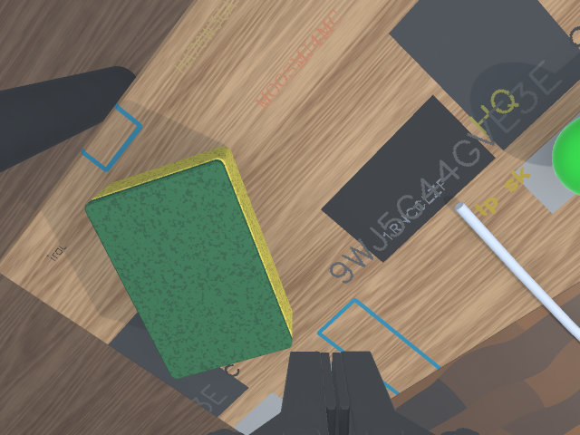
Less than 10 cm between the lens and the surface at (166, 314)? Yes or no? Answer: No.
